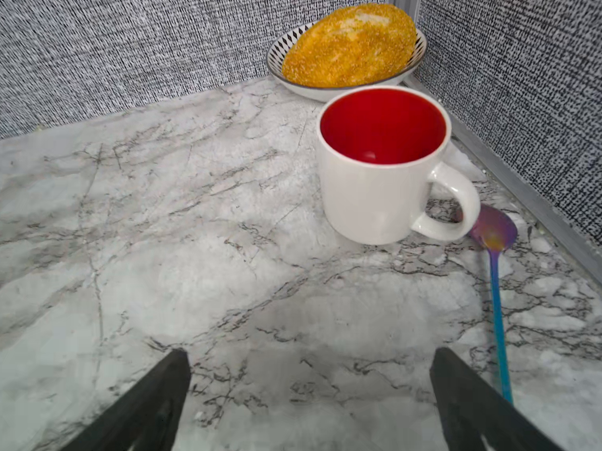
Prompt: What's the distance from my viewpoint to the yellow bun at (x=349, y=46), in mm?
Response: 286

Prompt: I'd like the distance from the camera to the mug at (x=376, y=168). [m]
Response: 0.148

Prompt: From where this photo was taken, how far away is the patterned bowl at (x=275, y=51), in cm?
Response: 37.8

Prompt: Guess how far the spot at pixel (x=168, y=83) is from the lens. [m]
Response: 0.387

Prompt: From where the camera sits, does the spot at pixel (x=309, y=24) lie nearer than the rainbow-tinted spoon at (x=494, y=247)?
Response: No.

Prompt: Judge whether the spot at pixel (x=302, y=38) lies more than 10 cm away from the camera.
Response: Yes.

